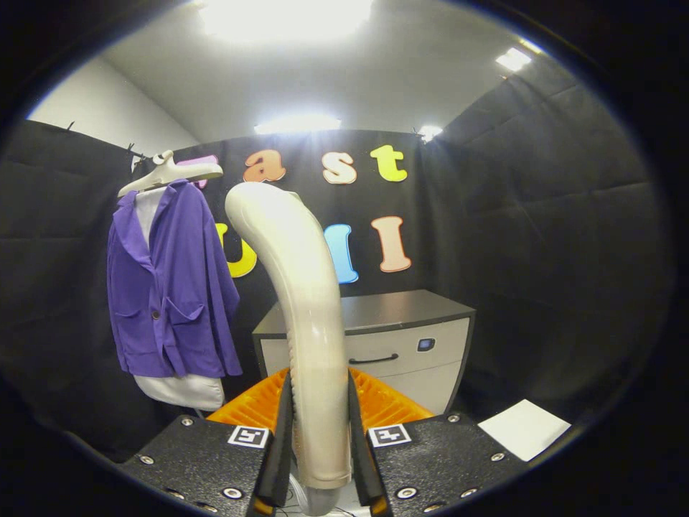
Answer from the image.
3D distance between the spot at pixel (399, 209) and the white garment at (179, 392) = 1251 mm
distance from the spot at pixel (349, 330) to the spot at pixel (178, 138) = 3344 mm
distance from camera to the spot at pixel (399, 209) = 1164 mm
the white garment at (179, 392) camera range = 411 mm
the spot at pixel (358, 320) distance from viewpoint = 531 mm
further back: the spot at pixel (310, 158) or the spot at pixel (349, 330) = the spot at pixel (310, 158)
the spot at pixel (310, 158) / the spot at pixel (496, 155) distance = 921 mm
